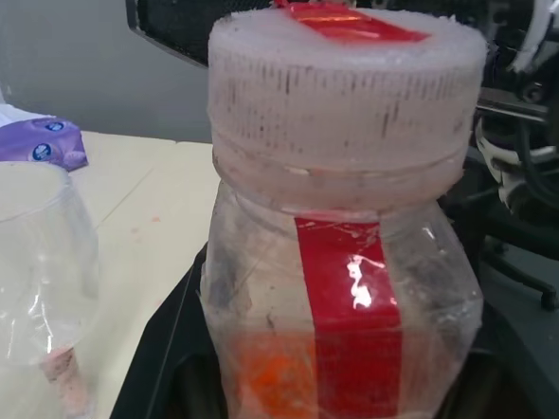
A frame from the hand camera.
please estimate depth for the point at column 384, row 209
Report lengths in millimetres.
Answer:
58
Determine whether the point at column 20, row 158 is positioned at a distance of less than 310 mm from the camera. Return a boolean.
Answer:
false
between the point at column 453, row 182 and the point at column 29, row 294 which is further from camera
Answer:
point at column 29, row 294
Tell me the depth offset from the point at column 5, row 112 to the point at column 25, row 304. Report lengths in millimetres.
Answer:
-387
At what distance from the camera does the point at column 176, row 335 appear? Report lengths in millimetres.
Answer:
62
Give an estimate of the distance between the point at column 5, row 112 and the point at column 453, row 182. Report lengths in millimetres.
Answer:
673
